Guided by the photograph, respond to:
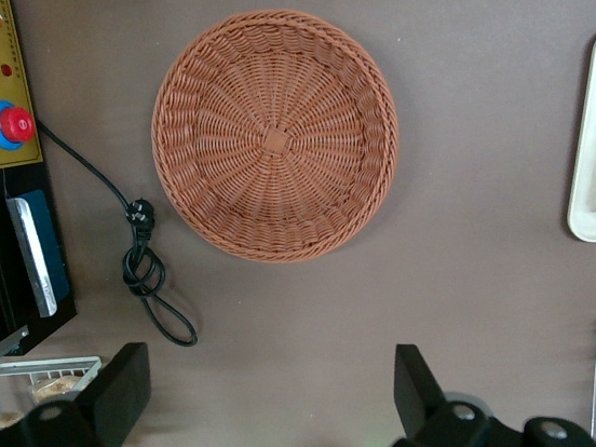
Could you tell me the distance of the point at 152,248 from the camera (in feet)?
1.968

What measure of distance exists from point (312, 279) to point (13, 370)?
0.489 meters

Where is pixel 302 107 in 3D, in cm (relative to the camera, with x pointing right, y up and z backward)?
(0.6, 14.2, -51.1)

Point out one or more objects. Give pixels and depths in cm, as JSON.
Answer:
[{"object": "basket", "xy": [273, 135], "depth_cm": 52.4}, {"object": "tray", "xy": [590, 146], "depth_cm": 50.3}]

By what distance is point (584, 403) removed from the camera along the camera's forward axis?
23.54 inches

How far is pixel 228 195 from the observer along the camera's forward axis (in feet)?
1.816

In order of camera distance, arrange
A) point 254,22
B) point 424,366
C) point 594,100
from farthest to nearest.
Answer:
point 594,100
point 254,22
point 424,366

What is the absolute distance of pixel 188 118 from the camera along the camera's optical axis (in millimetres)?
527

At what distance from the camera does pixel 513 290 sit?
0.566 metres

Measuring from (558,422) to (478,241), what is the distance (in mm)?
491

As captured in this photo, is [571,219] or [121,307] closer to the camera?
[571,219]

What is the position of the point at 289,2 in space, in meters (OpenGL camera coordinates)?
(-0.010, 0.267, -0.499)

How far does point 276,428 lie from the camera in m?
0.659

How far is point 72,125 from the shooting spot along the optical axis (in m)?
0.564

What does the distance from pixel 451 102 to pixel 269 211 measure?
26.8 cm

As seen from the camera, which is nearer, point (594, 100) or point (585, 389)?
point (594, 100)

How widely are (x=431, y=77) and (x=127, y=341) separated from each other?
1.875ft

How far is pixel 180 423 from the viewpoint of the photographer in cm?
67.5
